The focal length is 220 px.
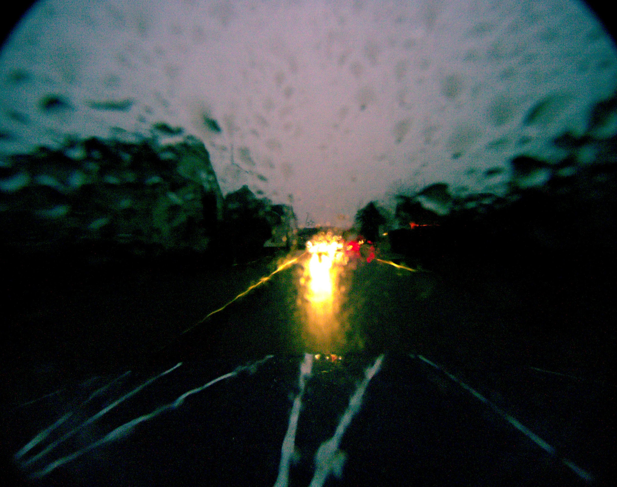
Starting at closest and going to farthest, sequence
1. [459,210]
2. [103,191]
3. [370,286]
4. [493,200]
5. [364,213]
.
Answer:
1. [370,286]
2. [103,191]
3. [459,210]
4. [493,200]
5. [364,213]

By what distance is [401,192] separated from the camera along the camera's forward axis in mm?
32188

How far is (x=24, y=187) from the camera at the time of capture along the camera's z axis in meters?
13.3

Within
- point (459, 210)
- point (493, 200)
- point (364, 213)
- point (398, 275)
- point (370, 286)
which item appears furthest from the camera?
point (364, 213)

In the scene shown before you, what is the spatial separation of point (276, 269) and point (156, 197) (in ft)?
27.5

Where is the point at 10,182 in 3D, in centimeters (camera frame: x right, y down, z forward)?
(-1904, -405, 1380)

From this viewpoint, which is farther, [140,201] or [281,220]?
[281,220]

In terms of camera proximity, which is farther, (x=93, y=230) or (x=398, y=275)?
(x=93, y=230)

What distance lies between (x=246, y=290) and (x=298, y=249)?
29.9 metres

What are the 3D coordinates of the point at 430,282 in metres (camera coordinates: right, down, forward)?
(5.30, 1.62, 9.54)

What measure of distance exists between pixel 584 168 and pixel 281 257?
72.7 feet

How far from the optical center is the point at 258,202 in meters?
35.5

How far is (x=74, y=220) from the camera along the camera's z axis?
43.1 ft

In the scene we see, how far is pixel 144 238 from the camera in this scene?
12.9 m

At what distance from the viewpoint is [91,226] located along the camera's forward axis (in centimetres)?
1308

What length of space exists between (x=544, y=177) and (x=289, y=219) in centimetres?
4369

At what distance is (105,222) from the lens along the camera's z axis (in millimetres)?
12976

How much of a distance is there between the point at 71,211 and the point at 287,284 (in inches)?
571

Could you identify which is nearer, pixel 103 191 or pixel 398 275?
pixel 398 275

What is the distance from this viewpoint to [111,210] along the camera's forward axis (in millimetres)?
12968

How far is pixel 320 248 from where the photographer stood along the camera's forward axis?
30491 mm

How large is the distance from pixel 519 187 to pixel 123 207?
22446 millimetres

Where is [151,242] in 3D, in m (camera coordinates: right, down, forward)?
(-9.37, -0.20, 12.88)
